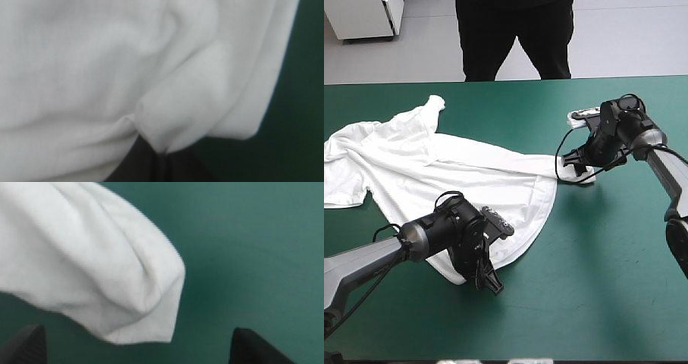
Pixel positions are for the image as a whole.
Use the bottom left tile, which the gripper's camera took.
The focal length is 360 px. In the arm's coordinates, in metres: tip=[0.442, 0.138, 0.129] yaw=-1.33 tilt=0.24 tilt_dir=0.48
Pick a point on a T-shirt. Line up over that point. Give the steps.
T-shirt: pixel (120, 282)
Where the gripper would land: (141, 321)
Error right in the image ≈ -0.008 m
Error up in the image ≈ 0.019 m
Image right, in the arm's axes = (cos(yaw), sin(yaw)) = (cos(-1.33), sin(-1.33)) = (0.238, -0.971)
Image up, in the arm's axes = (-sin(yaw), cos(yaw)) = (0.971, 0.238)
Move = error right × image right + error up × image up = -0.008 × (0.238, -0.971) + 0.019 × (0.971, 0.238) = (0.017, 0.012) m
New position = tip + move = (0.442, 0.138) + (0.017, 0.012) = (0.459, 0.150) m
Distance to move = √(0.017² + 0.012²) = 0.021 m
Lined up before moving (within 0.02 m)? 0.021 ≥ 0.02, so no
